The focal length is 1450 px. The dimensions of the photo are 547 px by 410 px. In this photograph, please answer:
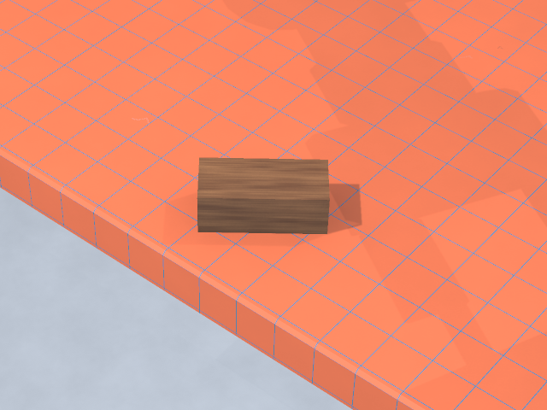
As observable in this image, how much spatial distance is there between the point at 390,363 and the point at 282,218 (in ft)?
0.323

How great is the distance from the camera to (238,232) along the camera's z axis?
73.3 cm

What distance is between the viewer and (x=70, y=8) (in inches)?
34.17

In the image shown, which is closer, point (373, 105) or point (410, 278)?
point (410, 278)

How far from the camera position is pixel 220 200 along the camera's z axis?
2.354 ft

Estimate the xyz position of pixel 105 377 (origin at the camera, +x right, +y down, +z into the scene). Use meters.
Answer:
(-0.188, 0.192, 1.622)

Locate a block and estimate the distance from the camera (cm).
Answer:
[263,196], 71.9 cm

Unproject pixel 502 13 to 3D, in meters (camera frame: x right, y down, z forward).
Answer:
(0.138, -0.116, 0.875)

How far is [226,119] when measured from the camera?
0.797m

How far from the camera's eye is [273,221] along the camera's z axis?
728 mm

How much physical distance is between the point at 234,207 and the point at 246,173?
2.0 cm

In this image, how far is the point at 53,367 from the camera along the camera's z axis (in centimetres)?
163.0

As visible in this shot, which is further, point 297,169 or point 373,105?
point 373,105

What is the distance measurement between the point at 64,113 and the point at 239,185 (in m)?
0.129

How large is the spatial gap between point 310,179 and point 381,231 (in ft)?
0.149

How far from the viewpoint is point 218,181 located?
0.726 metres

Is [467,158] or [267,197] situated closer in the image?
[267,197]

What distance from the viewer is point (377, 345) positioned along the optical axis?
681 millimetres
